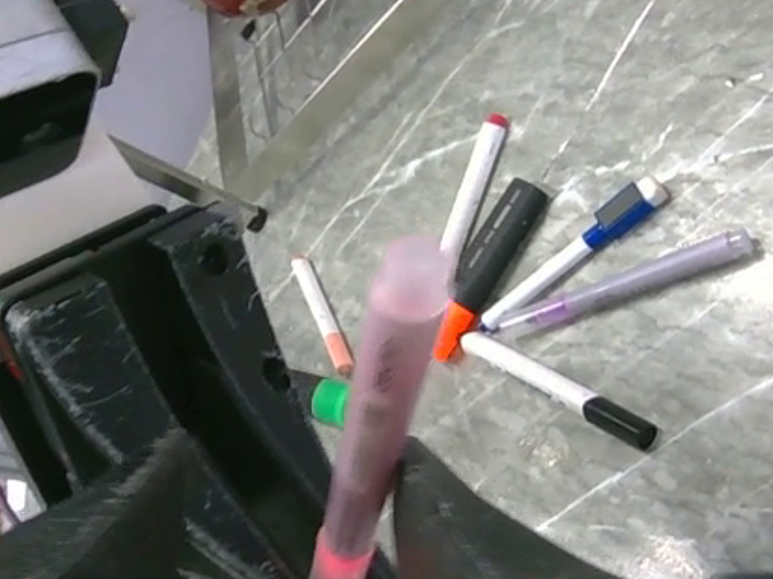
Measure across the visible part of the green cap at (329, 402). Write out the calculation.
Actual span ~ 2.9 cm
Edge pixels: (325, 423), (334, 379)
Span in the image = sqrt((334 - 325)**2 + (423 - 379)**2) = 45 px
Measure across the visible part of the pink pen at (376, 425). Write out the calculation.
Actual span ~ 1.1 cm
Edge pixels: (347, 417), (406, 434)
Span in the image = sqrt((406 - 347)**2 + (434 - 417)**2) = 61 px
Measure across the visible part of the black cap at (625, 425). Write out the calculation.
Actual span ~ 3.3 cm
Edge pixels: (584, 403), (655, 442)
Span in the image = sqrt((655 - 584)**2 + (442 - 403)**2) = 81 px
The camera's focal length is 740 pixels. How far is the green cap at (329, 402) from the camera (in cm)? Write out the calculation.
Depth = focal length * actual span / span in the image = 740 * 2.9 / 45 = 47.7 cm
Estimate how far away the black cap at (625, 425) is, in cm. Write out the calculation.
Depth = focal length * actual span / span in the image = 740 * 3.3 / 81 = 30.1 cm
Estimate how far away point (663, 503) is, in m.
0.295
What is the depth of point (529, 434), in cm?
35.6
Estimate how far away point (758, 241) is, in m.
0.292
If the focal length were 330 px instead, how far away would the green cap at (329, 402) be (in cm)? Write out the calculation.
Depth = focal length * actual span / span in the image = 330 * 2.9 / 45 = 21.3 cm
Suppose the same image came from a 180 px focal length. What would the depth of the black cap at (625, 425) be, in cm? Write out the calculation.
Depth = focal length * actual span / span in the image = 180 * 3.3 / 81 = 7.3 cm
